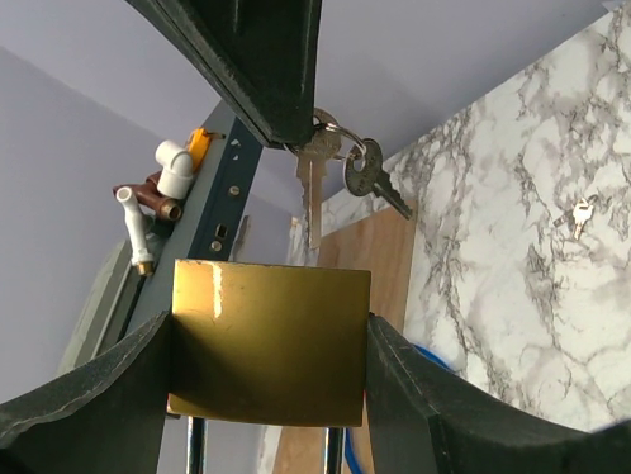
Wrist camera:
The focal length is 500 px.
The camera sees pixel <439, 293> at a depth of 666 mm.
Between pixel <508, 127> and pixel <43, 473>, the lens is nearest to pixel <43, 473>.
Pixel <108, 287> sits 609 mm from the camera.
